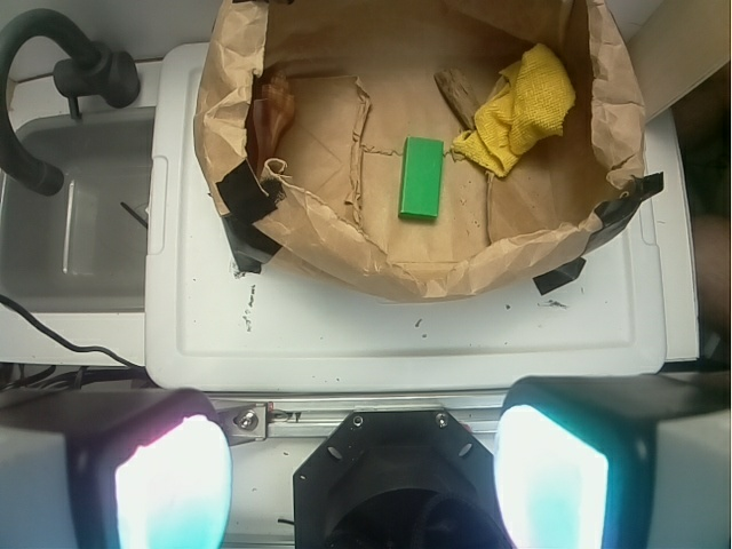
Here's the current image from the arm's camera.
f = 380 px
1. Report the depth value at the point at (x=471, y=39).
Around 28 centimeters.
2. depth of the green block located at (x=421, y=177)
Around 28 centimeters.
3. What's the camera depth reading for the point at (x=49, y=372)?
Around 30 centimeters.
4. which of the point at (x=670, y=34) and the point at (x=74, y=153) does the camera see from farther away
The point at (x=74, y=153).
